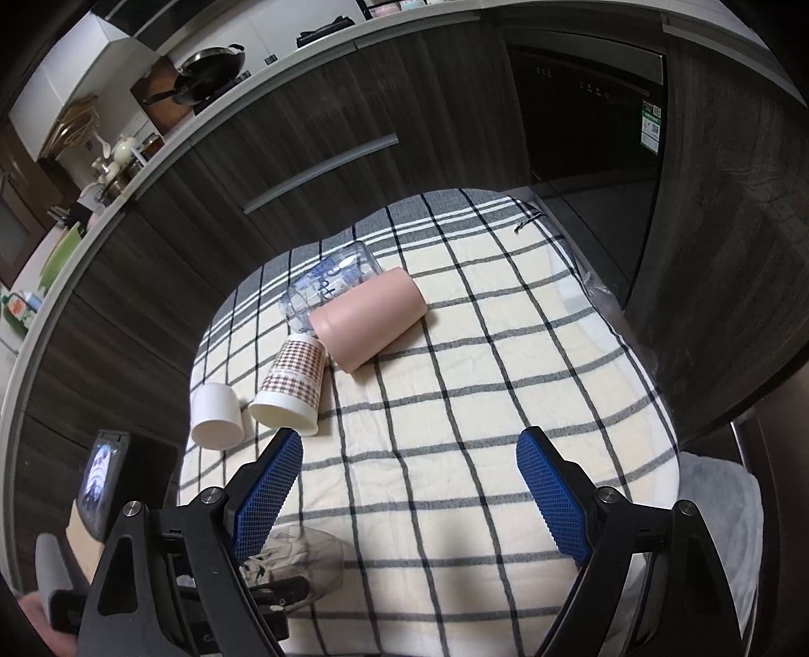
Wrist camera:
Q: If the pink cup at [369, 316] were packed so it is in the same image column as the white cup at [217, 427], would that mean pushing it left?
A: yes
Q: Reading the objects left to right like words in a sentence, does the white cup at [217, 427] come before or after the pink cup at [369, 316]?
A: before
